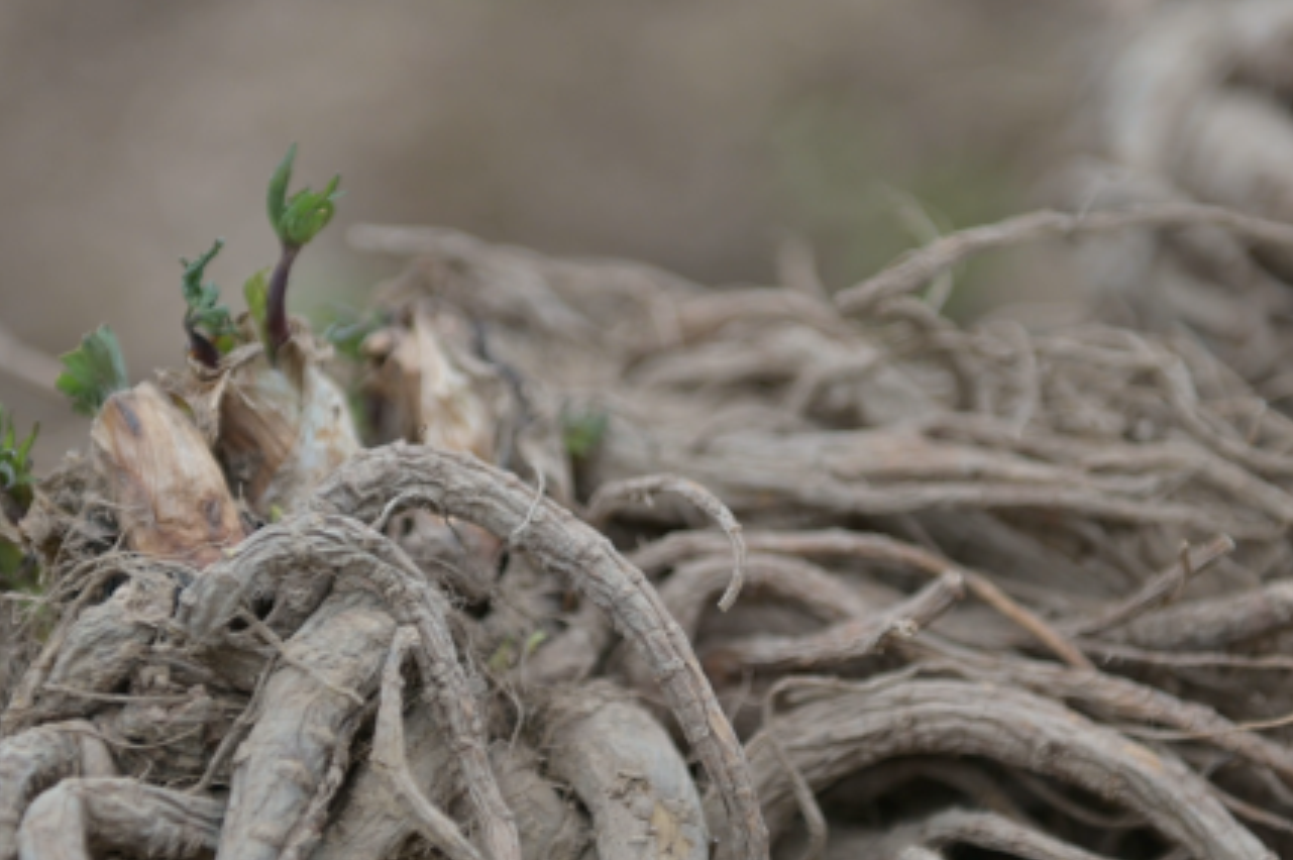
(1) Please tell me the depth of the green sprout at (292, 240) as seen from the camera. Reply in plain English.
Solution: In camera coordinates, the green sprout at (292, 240) has a depth of 241 millimeters.
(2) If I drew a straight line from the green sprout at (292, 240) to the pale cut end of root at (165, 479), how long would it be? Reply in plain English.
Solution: The pale cut end of root at (165, 479) lies at a distance from the green sprout at (292, 240) of about 40 millimeters.
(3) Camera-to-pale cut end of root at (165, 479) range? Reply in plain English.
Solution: Seen from the camera, the pale cut end of root at (165, 479) lies at a depth of 231 millimeters.
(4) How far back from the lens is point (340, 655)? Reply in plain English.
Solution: The scene depth at point (340, 655) is 215 millimeters.
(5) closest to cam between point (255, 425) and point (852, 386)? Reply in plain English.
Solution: Of point (255, 425) and point (852, 386), the lower depth value goes to point (255, 425).
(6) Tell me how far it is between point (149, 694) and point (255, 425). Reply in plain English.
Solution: From point (149, 694) to point (255, 425) it is 46 millimeters.
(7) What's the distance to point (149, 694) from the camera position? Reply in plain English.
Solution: In this image, the depth of point (149, 694) is roughly 220 millimeters.
